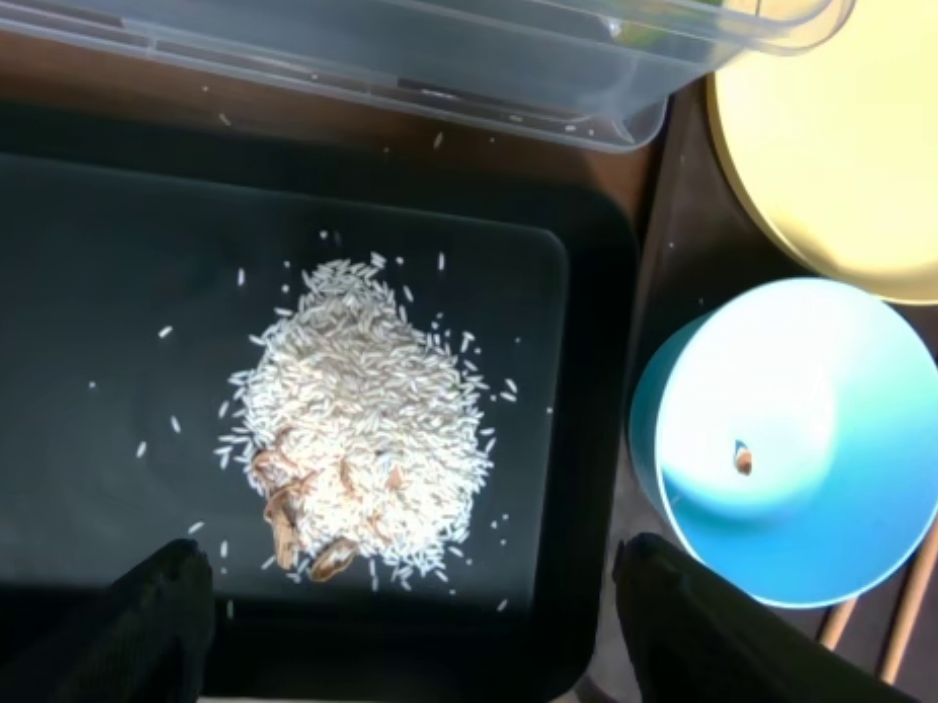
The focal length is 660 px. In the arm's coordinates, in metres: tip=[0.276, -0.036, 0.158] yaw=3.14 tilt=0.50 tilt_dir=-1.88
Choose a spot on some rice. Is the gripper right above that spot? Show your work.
Rice: at (359, 392)
Where the gripper would land: (336, 436)
Offset right in the image ≈ 0.008 m
Offset up in the image ≈ 0.018 m
Image right, in the arm's axes = (cos(yaw), sin(yaw)) = (cos(3.14), sin(3.14)) = (-1.000, 0.002)
Image up, in the arm's axes = (-sin(yaw), cos(yaw)) = (-0.002, -1.000)
Move = offset right × image right + offset up × image up = 0.008 × (-1.000, 0.002) + 0.018 × (-0.002, -1.000) = (-0.008, -0.018) m
Goal = tip + move = (0.276, -0.036) + (-0.008, -0.018) = (0.268, -0.054) m
Distance to move = √((-0.008)² + (-0.018)²) = 0.01970 m
Lined up (within 0.02 m)? 0.01970 < 0.02, so yes
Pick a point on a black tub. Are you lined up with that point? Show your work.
Black tub: at (23, 233)
Where the gripper would land: (336, 436)
Offset right in the image ≈ -0.116 m
Offset up in the image ≈ 0.075 m
Image right, in the arm's axes = (cos(yaw), sin(yaw)) = (cos(3.14), sin(3.14)) = (-1.000, 0.002)
Image up, in the arm's axes = (-sin(yaw), cos(yaw)) = (-0.002, -1.000)
Move = offset right × image right + offset up × image up = -0.116 × (-1.000, 0.002) + 0.075 × (-0.002, -1.000) = (0.116, -0.075) m
Goal = tip + move = (0.276, -0.036) + (0.116, -0.075) = (0.392, -0.111) m
Distance to move = √(0.116² + (-0.075)²) = 0.138 m
Lined up (within 0.02 m)? 0.138 ≥ 0.02, so no
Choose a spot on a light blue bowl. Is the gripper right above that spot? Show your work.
Light blue bowl: at (797, 381)
Where the gripper would land: (336, 436)
Offset right in the image ≈ 0.194 m
Offset up in the image ≈ 0.021 m
Image right, in the arm's axes = (cos(yaw), sin(yaw)) = (cos(3.14), sin(3.14)) = (-1.000, 0.002)
Image up, in the arm's axes = (-sin(yaw), cos(yaw)) = (-0.002, -1.000)
Move = offset right × image right + offset up × image up = 0.194 × (-1.000, 0.002) + 0.021 × (-0.002, -1.000) = (-0.194, -0.021) m
Goal = tip + move = (0.276, -0.036) + (-0.194, -0.021) = (0.082, -0.057) m
Distance to move = √((-0.194)² + (-0.021)²) = 0.195 m
Lined up (within 0.02 m)? 0.195 ≥ 0.02, so no
